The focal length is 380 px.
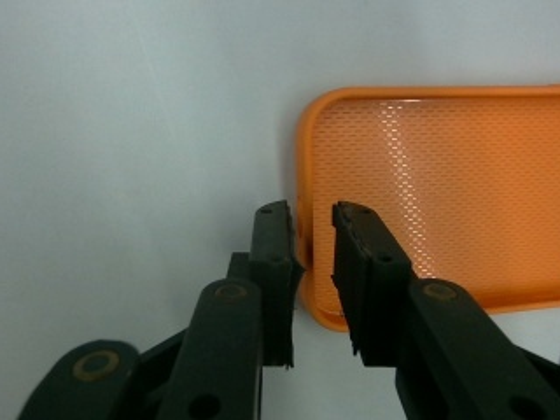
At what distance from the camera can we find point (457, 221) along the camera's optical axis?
0.13 m

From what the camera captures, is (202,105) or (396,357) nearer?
(396,357)

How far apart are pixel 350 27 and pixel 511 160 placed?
0.07 m

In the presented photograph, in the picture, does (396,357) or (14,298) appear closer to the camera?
(396,357)

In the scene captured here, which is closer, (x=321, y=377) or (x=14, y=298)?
(x=14, y=298)

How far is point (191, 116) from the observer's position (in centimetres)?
11.1

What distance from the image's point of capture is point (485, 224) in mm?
134

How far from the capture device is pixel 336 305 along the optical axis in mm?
129

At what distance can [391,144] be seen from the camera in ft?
0.40

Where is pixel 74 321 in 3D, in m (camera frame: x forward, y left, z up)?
(0.114, 0.062, -0.033)

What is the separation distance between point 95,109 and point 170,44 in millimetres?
28

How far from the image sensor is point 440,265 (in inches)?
5.26

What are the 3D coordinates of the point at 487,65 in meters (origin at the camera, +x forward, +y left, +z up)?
(0.126, -0.069, 0.048)

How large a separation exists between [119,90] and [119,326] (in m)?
0.07

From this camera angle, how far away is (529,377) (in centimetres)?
4.9

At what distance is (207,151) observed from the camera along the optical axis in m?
0.11

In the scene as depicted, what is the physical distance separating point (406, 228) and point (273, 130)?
0.06m

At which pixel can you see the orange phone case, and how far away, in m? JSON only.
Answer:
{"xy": [469, 191], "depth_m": 0.131}
